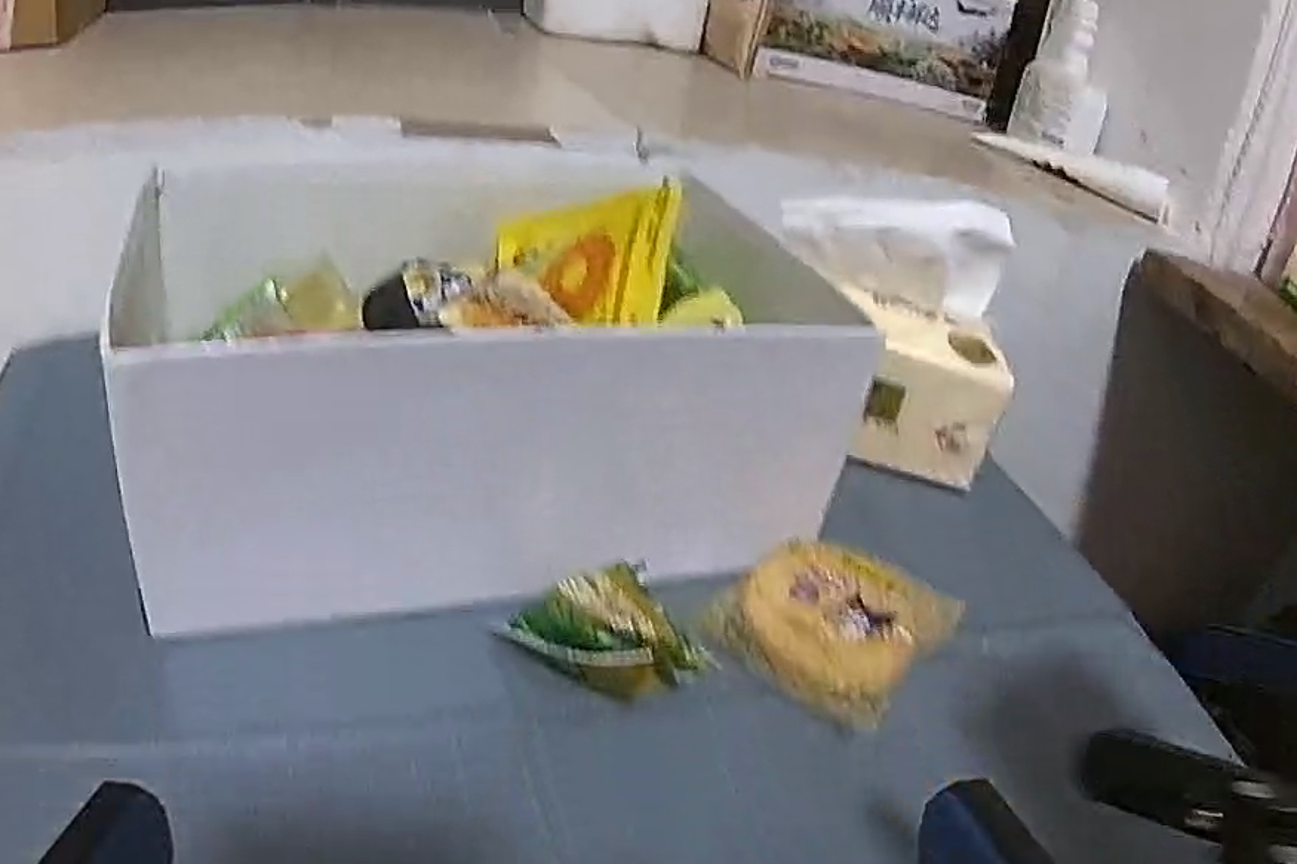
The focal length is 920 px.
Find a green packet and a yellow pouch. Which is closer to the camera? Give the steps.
Green packet: at (605, 632), depth ≈ 31.5 cm
Yellow pouch: at (596, 257), depth ≈ 41.3 cm
Comparison: 31.5 < 41.3
Closer: green packet
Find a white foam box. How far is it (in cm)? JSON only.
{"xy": [316, 477], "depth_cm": 29.7}
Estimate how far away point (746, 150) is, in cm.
52.7
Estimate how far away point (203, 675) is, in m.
0.311
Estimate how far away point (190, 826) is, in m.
0.262
